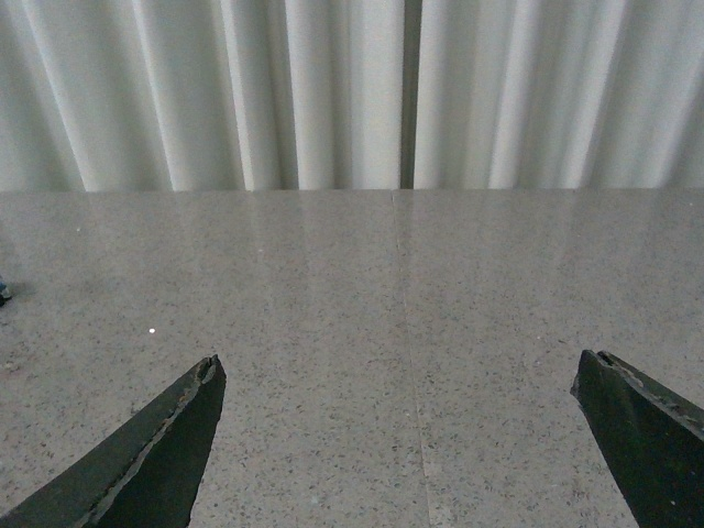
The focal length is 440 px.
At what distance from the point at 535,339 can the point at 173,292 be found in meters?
0.332

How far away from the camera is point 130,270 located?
46.4 cm

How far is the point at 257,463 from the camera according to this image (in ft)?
0.858

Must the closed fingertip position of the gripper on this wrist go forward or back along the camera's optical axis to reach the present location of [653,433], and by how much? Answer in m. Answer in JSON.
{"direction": "back", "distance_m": 0.022}

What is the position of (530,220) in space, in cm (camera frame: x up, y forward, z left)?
(6.2, 55.5, -22.6)

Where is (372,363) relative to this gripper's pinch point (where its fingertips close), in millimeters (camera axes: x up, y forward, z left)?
(-49, 234, -7)

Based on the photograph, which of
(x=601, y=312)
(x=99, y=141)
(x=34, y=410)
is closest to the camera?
(x=34, y=410)

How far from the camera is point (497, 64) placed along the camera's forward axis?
23.67 inches

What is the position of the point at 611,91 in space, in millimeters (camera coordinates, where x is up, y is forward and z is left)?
(250, 611, -364)

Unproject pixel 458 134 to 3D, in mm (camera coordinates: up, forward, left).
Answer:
(202, 658, -159)

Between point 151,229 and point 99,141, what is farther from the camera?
point 99,141

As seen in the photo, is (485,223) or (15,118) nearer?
(485,223)

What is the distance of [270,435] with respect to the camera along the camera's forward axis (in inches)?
10.99

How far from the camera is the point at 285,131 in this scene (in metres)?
0.672

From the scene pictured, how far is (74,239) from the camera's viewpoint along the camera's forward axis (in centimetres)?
53.0

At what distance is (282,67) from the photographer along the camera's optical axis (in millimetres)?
623

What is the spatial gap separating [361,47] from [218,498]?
56.7 centimetres

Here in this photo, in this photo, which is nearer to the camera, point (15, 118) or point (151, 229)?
point (151, 229)

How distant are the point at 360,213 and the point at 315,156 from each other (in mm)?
148

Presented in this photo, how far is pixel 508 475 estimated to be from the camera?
25.2cm

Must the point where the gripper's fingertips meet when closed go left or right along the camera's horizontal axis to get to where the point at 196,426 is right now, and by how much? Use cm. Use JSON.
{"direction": "left", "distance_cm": 3.8}

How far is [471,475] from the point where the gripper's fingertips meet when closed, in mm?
191

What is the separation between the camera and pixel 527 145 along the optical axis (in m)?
0.661

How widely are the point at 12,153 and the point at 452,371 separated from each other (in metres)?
0.743

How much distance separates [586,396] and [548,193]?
603mm

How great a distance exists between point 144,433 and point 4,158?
810 millimetres

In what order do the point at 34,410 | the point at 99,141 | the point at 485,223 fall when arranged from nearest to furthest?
the point at 34,410
the point at 485,223
the point at 99,141
